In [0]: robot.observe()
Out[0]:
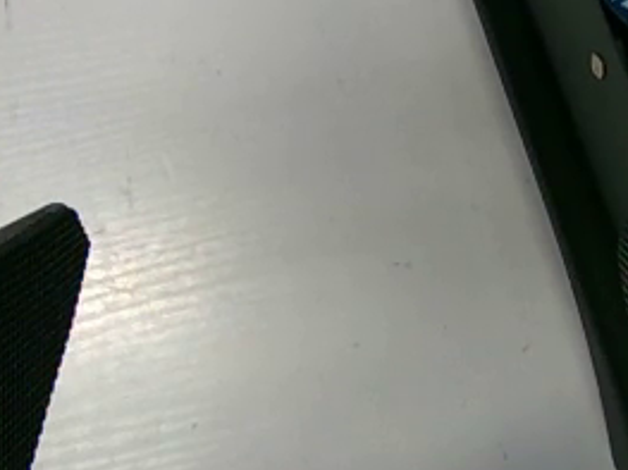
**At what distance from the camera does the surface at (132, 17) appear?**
Estimated at 37.2 centimeters.

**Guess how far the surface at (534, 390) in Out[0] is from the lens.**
35.8 centimeters from the camera.

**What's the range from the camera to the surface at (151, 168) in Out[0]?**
Looks like 36.4 centimeters.

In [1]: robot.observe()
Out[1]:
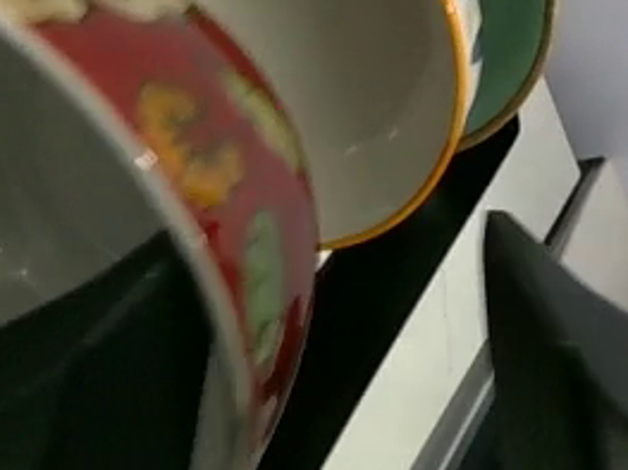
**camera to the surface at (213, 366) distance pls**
13.5 centimeters from the camera.

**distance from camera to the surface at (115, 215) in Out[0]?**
Roughly 36.1 centimeters.

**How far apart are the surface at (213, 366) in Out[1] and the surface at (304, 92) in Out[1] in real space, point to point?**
Estimated: 13.6 centimeters.

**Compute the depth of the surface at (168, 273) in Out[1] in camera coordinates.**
Roughly 11.8 centimeters from the viewpoint.

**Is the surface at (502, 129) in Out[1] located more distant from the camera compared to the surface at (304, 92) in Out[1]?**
yes

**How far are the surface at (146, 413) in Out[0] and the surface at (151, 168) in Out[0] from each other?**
They're about 9.0 centimeters apart.

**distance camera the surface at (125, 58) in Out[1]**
Maybe 12.9 centimeters.

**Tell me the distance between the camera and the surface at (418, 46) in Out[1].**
Roughly 22.1 centimeters from the viewpoint.

